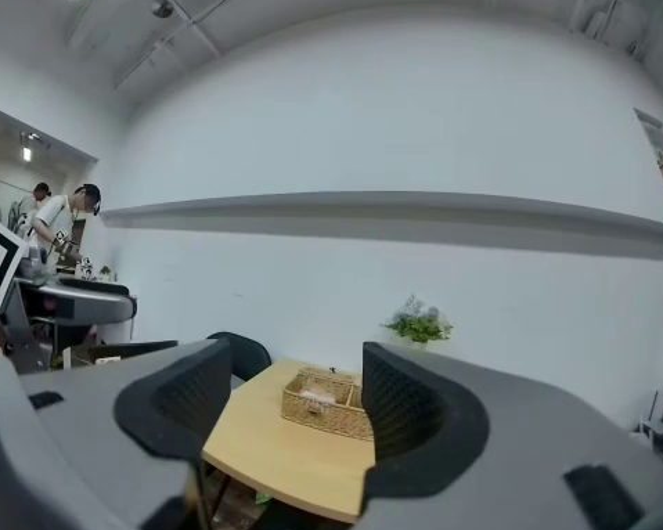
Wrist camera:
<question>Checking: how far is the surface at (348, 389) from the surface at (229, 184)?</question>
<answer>It's about 106.3cm.</answer>
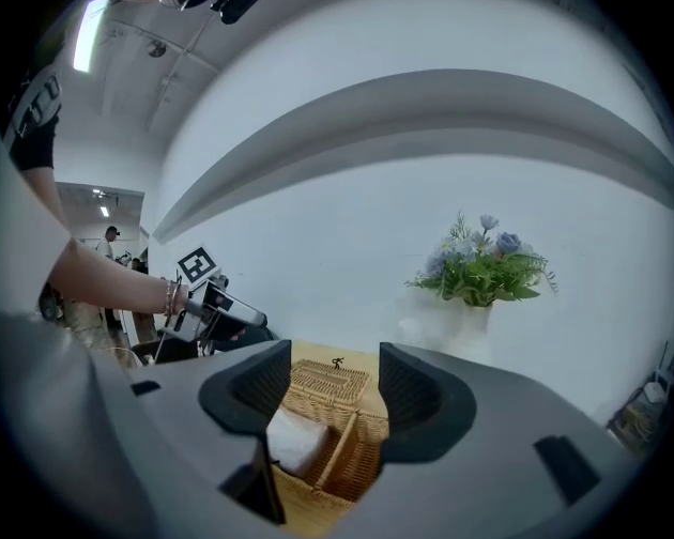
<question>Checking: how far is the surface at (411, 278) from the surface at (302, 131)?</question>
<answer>It's about 59.2cm.</answer>
